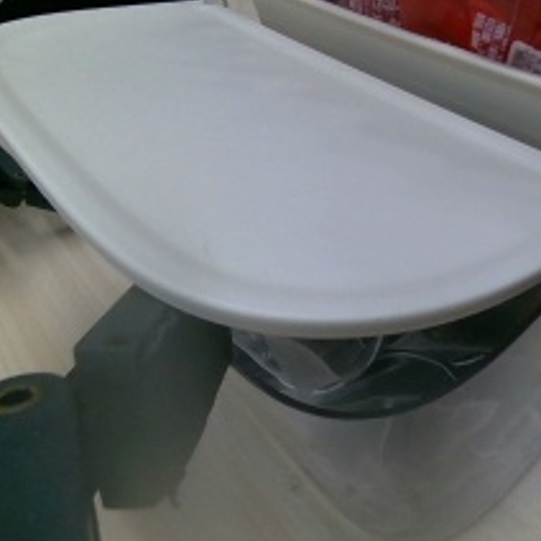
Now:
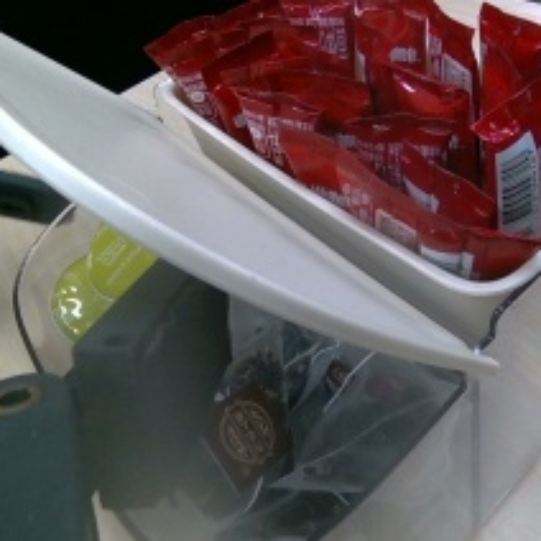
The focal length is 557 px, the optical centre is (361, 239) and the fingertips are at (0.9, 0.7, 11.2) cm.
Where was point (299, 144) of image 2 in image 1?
out of view
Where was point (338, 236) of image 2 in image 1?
[460, 91]
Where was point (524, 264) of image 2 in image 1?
out of view
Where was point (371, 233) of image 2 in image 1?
[507, 68]
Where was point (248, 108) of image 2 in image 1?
out of view
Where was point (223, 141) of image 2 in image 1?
[317, 6]
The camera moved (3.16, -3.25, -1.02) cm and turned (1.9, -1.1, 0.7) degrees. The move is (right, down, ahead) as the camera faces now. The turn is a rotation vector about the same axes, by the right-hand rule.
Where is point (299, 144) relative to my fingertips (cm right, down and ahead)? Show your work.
Match in image 1: out of view, so can't triangulate
Estimated depth ≈ 14.4 cm
Right of the camera = (x − centre x) × depth / focal length = (299 − 361) × 14.4 / 557 = -1.6 cm
Down from the camera = (y − centre y) × depth / focal length = (144 − 239) × 14.4 / 557 = -2.5 cm
From the fingertips = (right, down, depth) − fingertips = (-1.6, -2.5, 14.4) − (0.9, 0.7, 11.2) = (-2.5, -3.2, 3.2) cm
Between the fingers? no
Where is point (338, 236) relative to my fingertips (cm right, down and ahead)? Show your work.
Match in image 1: (460, 91)
Lens distortion: small
Without the rotation = (460, 91) rotated by (-1.9, 1.1, -0.7) degrees = (469, 109)
Disparity in x = 469 − 338 = 131 px
Pixels from centre = 469 − 361 = 108 px
Depth = (focal length × move right − pixels from centre × move ahead) / disparity = (557 × 3.16 − 108 × (-1.02)) / 131 = (1760.12 − (-110.16)) / 131 = 1870.28 / 131 = 14.3 cm
Right of the camera = (x − centre x) × depth / focal length = (338 − 361) × 14.3 / 557 = -0.6 cm
Down from the camera = (y − centre y) × depth / focal length = (236 − 239) × 14.3 / 557 = -0.1 cm
From the fingertips = (right, down, depth) − fingertips = (-0.6, -0.1, 14.3) − (0.9, 0.7, 11.2) = (-1.5, -0.8, 3.1) cm
Between the fingers? no
